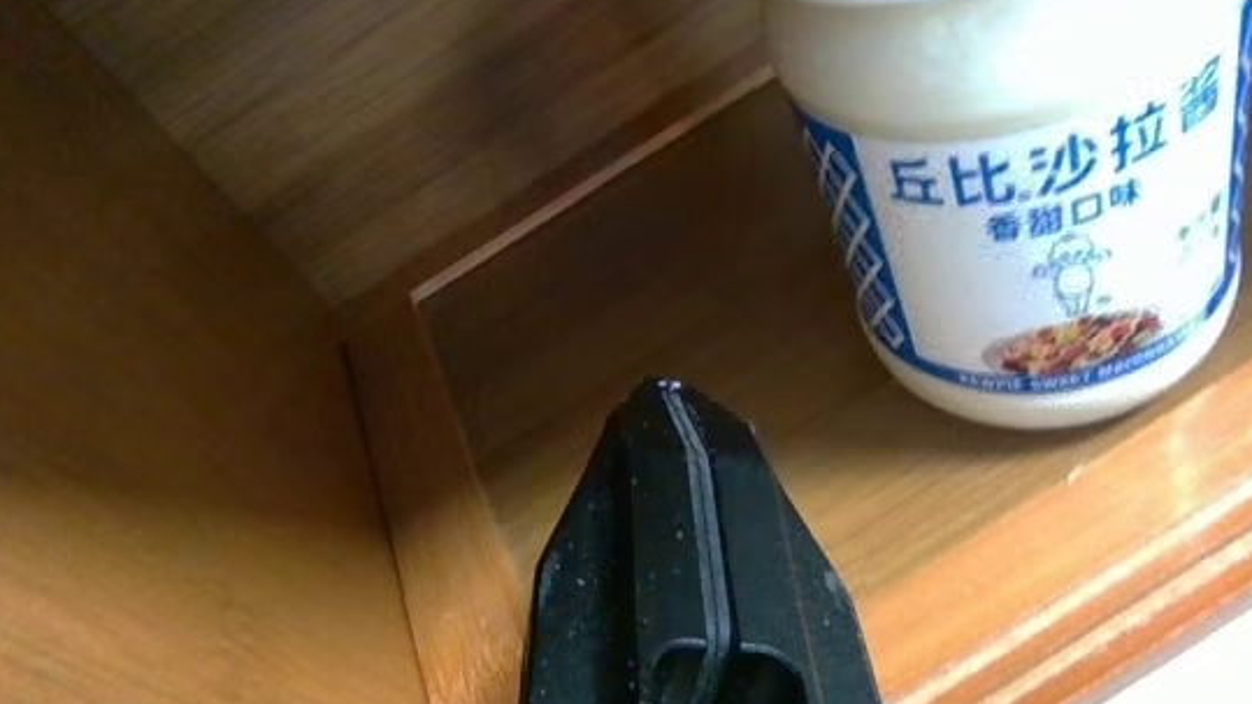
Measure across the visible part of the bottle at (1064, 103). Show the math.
Physical size: about 6.0 cm
Opposite edges: (795, 103), (1246, 103)
Size in the image = 1246 - 795 = 451 px
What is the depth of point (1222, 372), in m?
0.139
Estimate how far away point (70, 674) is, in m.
0.100
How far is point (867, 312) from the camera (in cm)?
15.6
